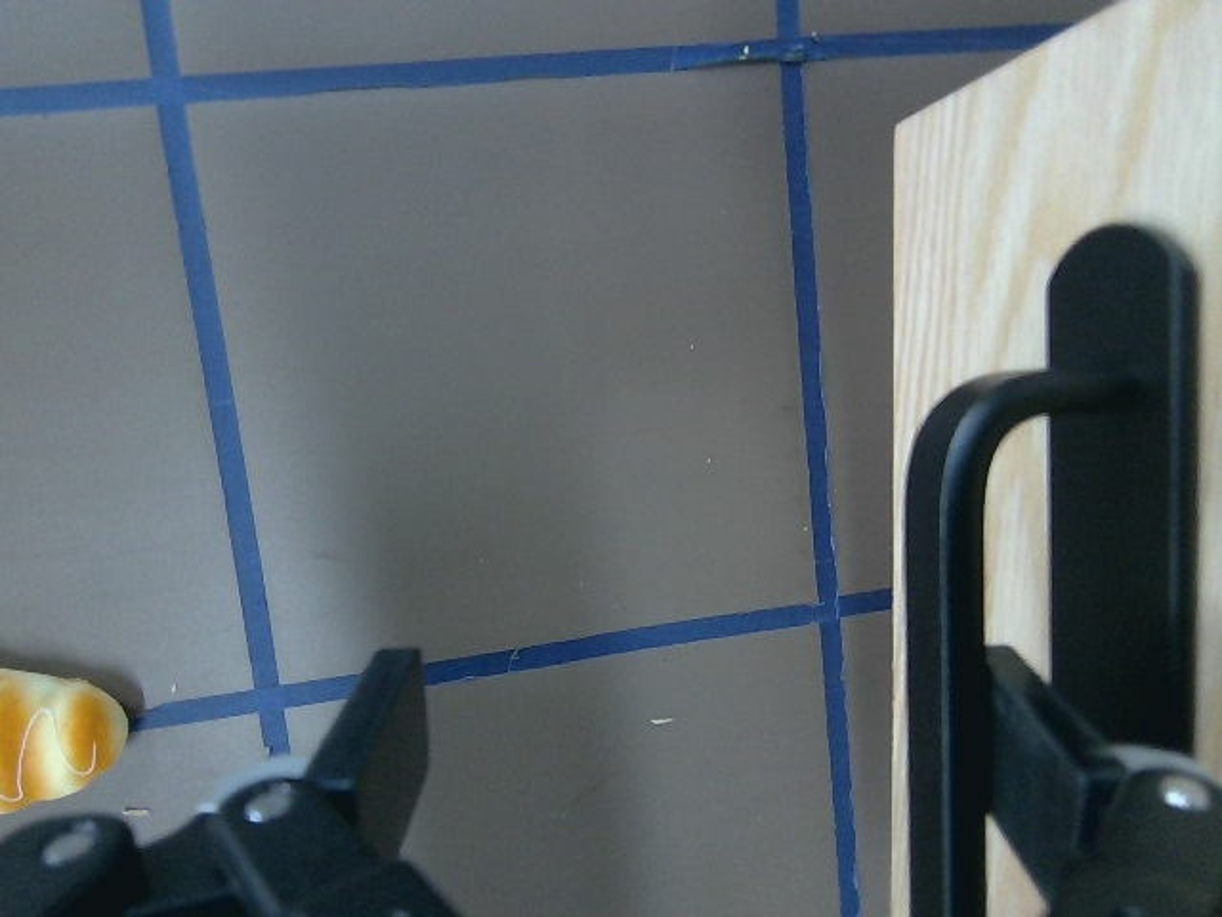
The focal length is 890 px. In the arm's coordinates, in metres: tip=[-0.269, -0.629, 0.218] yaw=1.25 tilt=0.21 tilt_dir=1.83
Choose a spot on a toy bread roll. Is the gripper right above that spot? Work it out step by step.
Toy bread roll: pixel (62, 726)
Spot straight below the gripper: (575, 504)
Error right in the image ~ -0.193 m
Error up in the image ~ -0.073 m
Image right, in the arm's axes = (cos(yaw), sin(yaw)) = (cos(1.25), sin(1.25)) = (0.315, 0.949)
Image up, in the arm's axes = (-sin(yaw), cos(yaw)) = (-0.949, 0.315)
Move = error right * image right + error up * image up = -0.193 * (0.315, 0.949) + (-0.073) * (-0.949, 0.315) = (0.008, -0.206) m
Goal = tip + move = (-0.269, -0.629) + (0.008, -0.206) = (-0.261, -0.835) m
Length of the move = sqrt(0.008**2 + (-0.206)**2) = 0.206 m
Lined up (within 0.02 m)? 0.206 >= 0.02, so no
